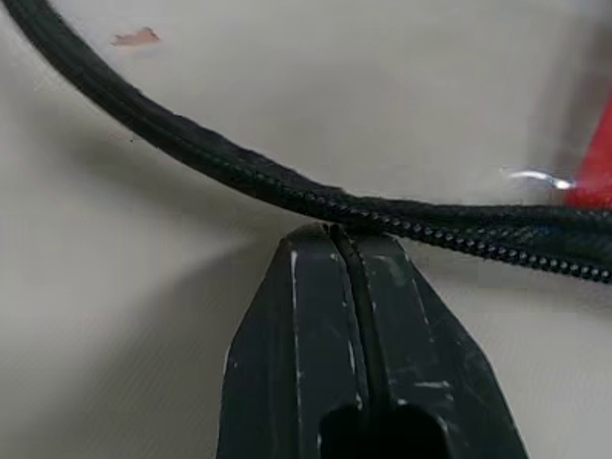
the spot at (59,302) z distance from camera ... 4 in
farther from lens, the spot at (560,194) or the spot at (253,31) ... the spot at (253,31)
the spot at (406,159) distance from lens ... 4 in
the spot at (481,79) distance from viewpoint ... 5 in
